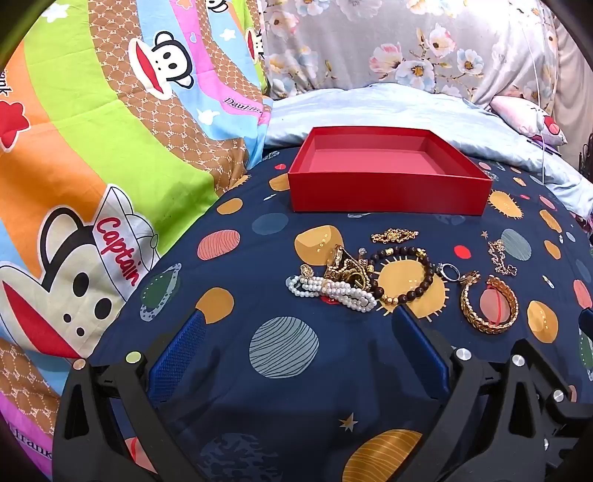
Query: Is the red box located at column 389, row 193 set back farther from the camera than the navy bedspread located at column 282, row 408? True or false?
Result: true
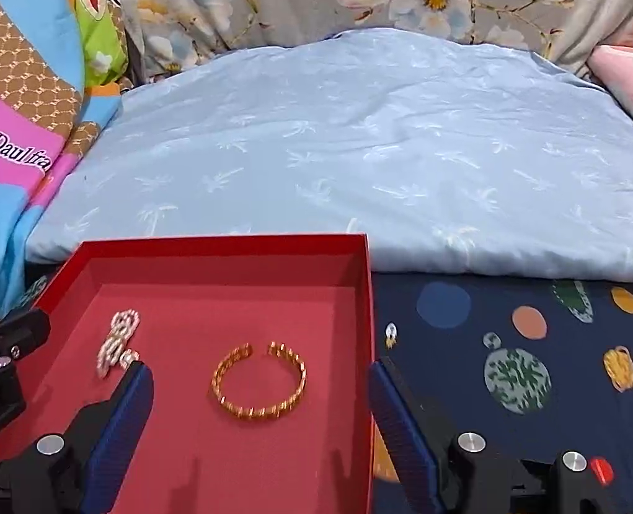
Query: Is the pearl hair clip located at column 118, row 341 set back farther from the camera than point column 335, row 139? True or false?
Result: false
